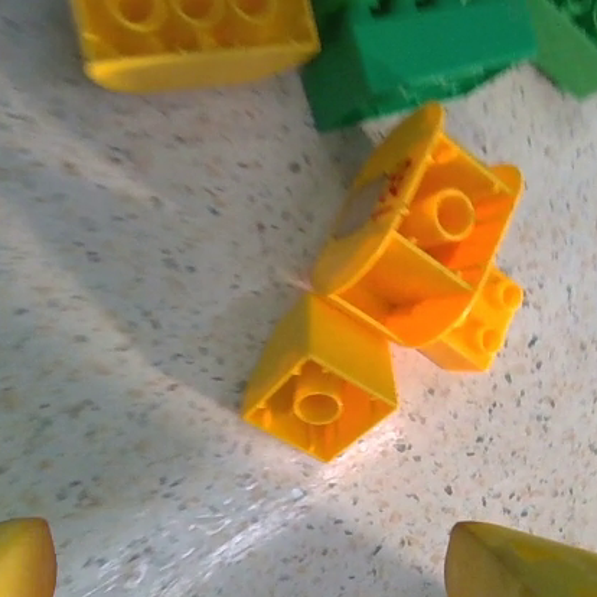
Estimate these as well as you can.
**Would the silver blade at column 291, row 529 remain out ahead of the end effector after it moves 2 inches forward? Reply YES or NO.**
Silver blade not found.

